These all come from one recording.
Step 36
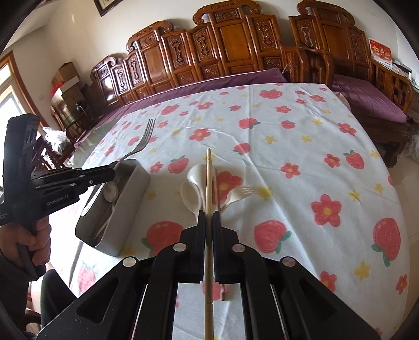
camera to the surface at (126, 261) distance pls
~7 cm

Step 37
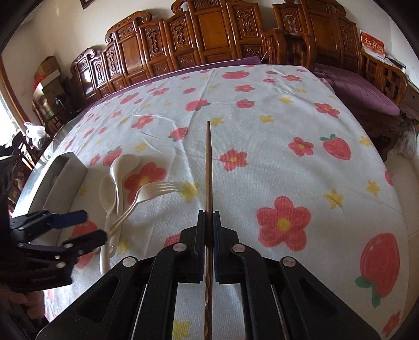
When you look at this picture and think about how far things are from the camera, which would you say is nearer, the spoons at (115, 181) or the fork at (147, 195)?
the fork

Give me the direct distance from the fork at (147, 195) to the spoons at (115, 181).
~7 cm

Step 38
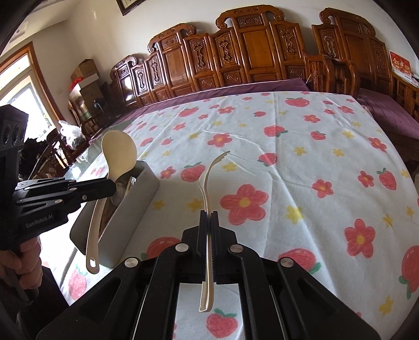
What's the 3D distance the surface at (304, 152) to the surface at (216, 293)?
~27 cm

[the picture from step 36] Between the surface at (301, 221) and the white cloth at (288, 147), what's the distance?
~16 cm

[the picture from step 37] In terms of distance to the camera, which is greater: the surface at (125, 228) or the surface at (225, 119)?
the surface at (225, 119)

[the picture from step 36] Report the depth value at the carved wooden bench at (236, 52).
~92 cm

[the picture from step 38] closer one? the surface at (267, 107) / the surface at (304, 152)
the surface at (304, 152)

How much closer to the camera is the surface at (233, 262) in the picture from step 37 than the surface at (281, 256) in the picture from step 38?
9 cm

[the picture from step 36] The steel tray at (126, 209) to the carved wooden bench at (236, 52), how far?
~123 cm

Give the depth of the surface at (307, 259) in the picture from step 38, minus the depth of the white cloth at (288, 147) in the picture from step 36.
-15 cm

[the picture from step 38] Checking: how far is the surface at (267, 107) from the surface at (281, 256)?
~41 cm

